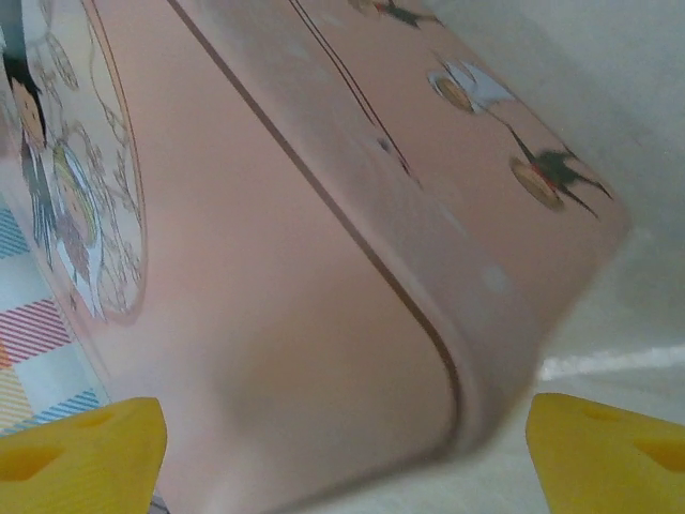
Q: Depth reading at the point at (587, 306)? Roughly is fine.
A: 0.12 m
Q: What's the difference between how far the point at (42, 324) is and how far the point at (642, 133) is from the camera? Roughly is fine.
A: 0.61 m
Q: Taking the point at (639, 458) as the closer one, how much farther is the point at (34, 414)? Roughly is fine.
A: 0.60 m
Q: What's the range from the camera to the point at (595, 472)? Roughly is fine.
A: 0.07 m
